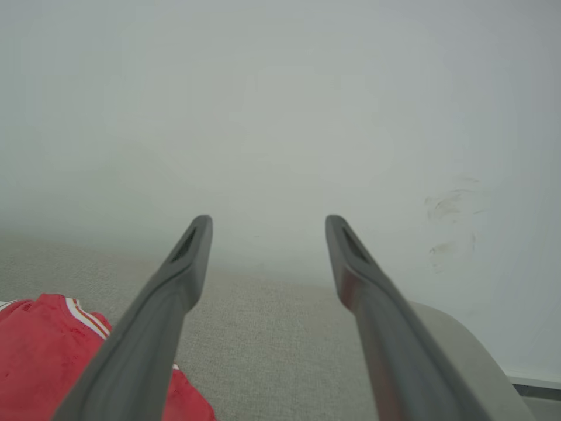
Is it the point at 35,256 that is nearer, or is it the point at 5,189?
the point at 35,256

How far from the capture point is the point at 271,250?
608mm

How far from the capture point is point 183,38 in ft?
1.555

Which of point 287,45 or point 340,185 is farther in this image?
point 340,185

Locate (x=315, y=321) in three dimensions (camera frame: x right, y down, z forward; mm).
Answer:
(45, 142, 368)

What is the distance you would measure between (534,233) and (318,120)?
46.4cm

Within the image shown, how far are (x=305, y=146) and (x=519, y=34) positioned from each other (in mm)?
371

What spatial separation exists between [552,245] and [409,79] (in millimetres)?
429

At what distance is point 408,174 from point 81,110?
0.640 meters

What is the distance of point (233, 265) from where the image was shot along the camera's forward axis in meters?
0.627

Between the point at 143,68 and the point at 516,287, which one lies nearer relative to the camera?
the point at 143,68

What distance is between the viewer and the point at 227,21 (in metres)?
0.460

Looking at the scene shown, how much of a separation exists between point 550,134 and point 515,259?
9.51 inches

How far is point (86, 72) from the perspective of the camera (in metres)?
0.505

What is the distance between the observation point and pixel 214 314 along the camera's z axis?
345 millimetres

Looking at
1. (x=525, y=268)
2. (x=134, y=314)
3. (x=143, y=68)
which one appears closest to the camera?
(x=134, y=314)

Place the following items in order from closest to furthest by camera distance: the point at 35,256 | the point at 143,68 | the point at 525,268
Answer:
1. the point at 35,256
2. the point at 143,68
3. the point at 525,268

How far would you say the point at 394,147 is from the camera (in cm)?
51.1

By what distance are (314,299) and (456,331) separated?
20.9 cm

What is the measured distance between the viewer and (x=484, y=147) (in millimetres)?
498

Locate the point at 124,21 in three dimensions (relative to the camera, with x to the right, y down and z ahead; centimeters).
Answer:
(-27.3, -33.3, 47.0)

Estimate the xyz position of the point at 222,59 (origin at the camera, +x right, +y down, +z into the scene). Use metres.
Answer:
(-0.101, -0.261, 0.481)

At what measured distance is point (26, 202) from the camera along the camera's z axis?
619 mm
